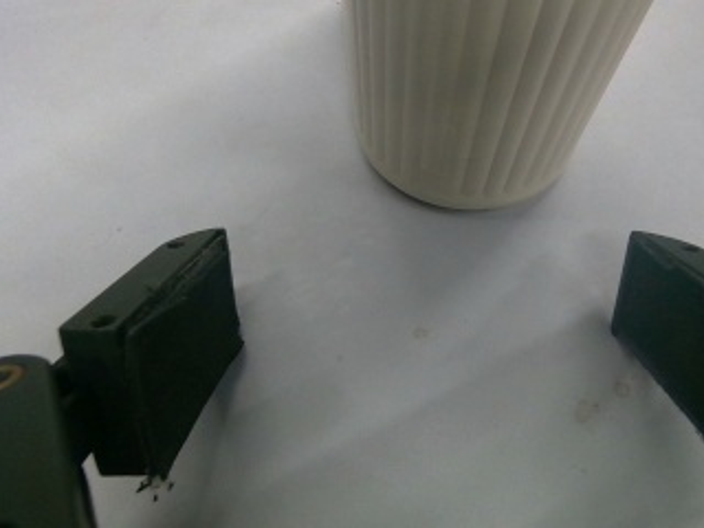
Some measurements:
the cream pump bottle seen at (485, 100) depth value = 8.4 cm
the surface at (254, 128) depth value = 13.0 cm
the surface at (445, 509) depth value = 8.7 cm
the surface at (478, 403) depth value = 9.5 cm
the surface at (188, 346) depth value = 7.5 cm
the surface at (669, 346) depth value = 7.4 cm
